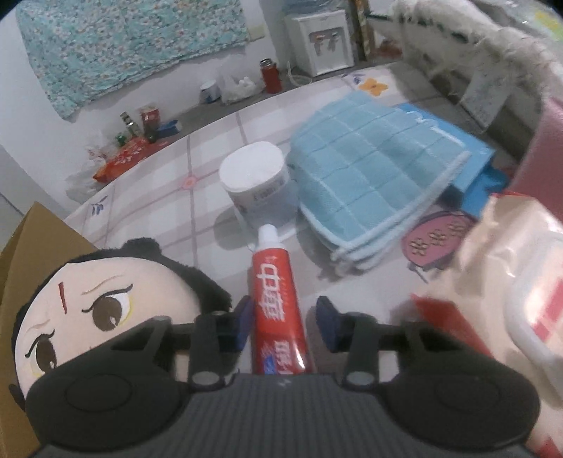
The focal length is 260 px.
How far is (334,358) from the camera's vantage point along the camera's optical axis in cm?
15.6

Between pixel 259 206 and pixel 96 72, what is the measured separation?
63.18 inches

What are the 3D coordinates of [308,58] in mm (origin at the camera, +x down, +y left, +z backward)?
(-977, -138, -1167)

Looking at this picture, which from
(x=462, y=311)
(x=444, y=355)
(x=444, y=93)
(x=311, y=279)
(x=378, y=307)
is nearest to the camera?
(x=444, y=355)

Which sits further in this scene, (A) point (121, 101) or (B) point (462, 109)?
(A) point (121, 101)

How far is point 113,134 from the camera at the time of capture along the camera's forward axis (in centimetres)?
124.9

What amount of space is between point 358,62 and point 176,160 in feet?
4.707

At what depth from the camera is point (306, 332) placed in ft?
0.560

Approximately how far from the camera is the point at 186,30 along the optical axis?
1.017m

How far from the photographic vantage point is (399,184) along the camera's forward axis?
184mm

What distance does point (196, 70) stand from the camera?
125.0cm

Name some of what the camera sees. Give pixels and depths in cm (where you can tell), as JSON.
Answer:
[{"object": "white tissue roll", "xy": [255, 178], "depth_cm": 17.6}, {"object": "blue box", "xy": [471, 159], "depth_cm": 17.3}, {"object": "cardboard box", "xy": [28, 247]}, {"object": "red toothpaste tube", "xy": [278, 303], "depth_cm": 13.9}]

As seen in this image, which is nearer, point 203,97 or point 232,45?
point 232,45

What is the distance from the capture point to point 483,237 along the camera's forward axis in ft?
0.412

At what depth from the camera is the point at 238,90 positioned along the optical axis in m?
1.247

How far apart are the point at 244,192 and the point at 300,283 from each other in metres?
0.076

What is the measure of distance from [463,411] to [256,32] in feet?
5.461

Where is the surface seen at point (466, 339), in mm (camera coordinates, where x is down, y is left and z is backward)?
(48, -89, -99)
